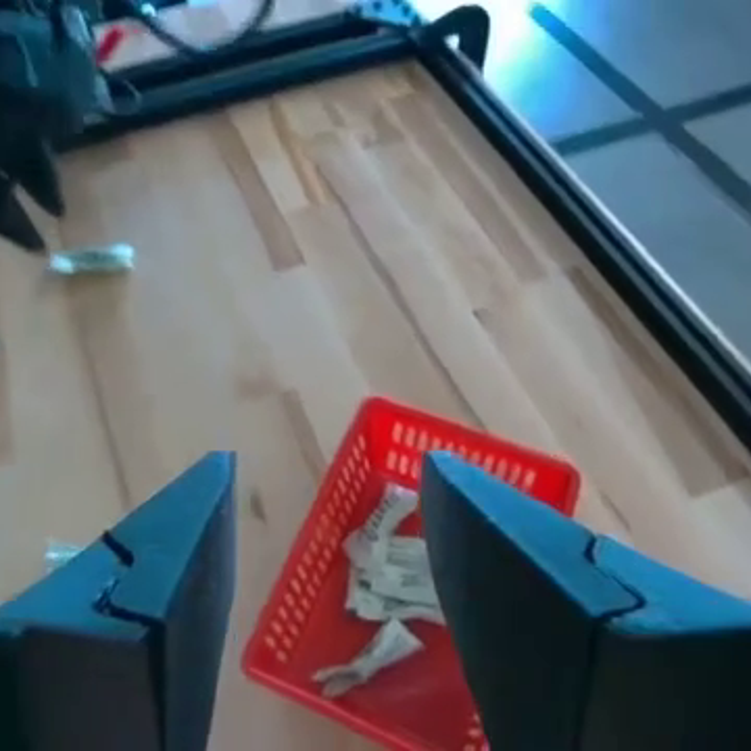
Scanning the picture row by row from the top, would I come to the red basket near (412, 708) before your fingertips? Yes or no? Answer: No
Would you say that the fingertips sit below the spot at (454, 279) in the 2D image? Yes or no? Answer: Yes
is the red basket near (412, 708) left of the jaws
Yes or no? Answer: No
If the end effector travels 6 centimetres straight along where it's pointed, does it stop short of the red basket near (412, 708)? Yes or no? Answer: Yes
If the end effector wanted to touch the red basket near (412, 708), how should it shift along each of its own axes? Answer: Right: 5.2 centimetres; down: 20.9 centimetres; forward: 15.0 centimetres
